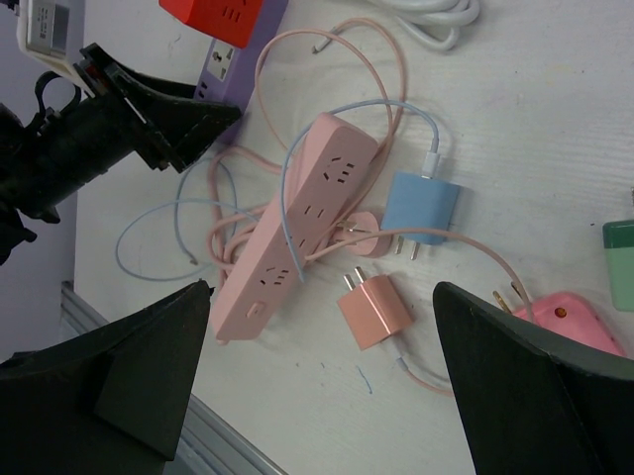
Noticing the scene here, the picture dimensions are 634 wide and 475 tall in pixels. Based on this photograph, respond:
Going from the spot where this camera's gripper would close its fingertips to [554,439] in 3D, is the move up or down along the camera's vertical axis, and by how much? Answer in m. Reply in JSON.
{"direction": "down", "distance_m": 0.019}

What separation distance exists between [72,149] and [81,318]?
0.508 m

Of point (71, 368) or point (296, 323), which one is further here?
point (296, 323)

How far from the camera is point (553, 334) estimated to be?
0.306 feet

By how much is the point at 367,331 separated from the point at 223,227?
217mm

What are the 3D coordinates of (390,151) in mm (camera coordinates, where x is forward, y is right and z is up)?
(292, 49, 69)

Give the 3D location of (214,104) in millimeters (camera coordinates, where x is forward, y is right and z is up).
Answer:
(359, -102, 129)

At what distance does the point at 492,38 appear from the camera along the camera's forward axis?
9.55 inches

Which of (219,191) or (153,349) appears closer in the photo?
(153,349)

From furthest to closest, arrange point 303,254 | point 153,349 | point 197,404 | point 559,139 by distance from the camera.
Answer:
point 197,404
point 303,254
point 559,139
point 153,349

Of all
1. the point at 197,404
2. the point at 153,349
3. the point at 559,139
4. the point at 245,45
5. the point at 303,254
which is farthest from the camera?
the point at 197,404

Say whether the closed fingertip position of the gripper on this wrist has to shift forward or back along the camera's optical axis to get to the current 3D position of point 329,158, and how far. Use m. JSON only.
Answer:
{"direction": "forward", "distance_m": 0.109}

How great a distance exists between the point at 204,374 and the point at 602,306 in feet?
1.351

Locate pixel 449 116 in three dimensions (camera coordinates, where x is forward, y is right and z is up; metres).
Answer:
(0.263, 0.084, 0.086)

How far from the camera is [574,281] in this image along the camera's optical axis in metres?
0.220

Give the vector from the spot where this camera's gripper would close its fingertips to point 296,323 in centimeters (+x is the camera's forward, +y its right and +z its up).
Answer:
(21.5, -2.5, -5.6)

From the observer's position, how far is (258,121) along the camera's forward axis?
0.386 m

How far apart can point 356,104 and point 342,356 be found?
0.208 m

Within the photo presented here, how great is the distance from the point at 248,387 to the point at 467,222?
289 millimetres

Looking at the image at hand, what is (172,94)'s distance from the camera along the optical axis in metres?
0.392

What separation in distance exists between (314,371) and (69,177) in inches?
10.68

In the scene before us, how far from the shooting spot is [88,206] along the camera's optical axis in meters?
0.682

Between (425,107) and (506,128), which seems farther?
(425,107)

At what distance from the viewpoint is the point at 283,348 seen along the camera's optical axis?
14.83 inches

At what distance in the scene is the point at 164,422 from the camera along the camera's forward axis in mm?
109

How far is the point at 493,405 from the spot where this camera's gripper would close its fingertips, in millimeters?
72

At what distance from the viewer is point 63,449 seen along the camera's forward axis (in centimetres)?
6.8
